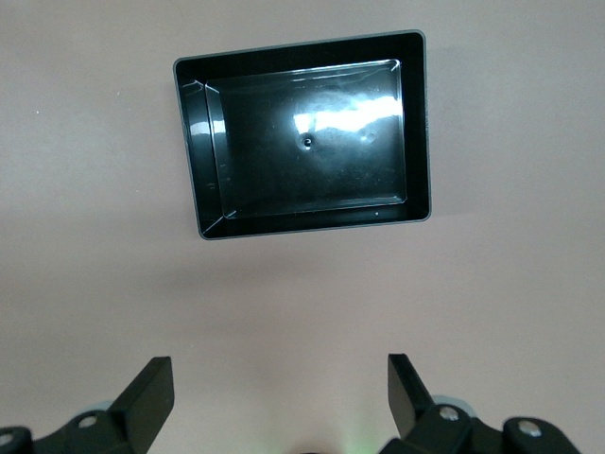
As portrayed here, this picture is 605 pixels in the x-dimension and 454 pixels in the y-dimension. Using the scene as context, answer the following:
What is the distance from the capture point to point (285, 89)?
0.56 meters

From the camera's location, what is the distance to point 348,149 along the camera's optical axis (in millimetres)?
578

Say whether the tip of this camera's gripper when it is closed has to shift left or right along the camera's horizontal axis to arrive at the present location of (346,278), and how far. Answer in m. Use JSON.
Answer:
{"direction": "right", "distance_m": 0.081}

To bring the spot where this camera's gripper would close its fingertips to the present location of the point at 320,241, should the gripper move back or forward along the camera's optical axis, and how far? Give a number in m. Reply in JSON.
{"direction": "forward", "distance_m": 0.445}

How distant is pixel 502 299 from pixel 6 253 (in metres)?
0.86

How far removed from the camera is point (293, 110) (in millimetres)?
570

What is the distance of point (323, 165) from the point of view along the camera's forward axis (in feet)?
1.92

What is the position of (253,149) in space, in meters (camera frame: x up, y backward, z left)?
(0.126, -0.586, 0.082)

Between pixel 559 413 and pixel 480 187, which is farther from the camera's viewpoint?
pixel 559 413

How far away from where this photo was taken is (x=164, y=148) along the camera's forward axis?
0.59 m

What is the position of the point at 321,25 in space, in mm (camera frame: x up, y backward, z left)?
(304, -543, -25)

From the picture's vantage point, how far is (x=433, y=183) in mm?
581

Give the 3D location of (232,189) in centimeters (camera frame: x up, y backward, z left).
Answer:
(6.4, -60.0, 11.9)

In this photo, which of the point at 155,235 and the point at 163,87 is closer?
the point at 163,87

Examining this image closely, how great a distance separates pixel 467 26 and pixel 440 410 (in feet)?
1.92

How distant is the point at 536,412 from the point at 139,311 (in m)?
0.74

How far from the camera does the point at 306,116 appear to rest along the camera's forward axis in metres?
0.57

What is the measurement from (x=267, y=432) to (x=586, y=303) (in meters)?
0.61

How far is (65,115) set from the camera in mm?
584

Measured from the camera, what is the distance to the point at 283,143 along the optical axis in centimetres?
58.1

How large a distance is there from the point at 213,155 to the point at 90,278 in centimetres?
31.4

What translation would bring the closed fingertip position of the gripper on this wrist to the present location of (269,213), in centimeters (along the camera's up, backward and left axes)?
(8.5, -44.2, 4.7)

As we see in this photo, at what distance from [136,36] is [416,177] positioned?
0.48 m

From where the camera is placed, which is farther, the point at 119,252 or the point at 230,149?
the point at 119,252

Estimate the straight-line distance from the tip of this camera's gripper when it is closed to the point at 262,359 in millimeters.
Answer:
528
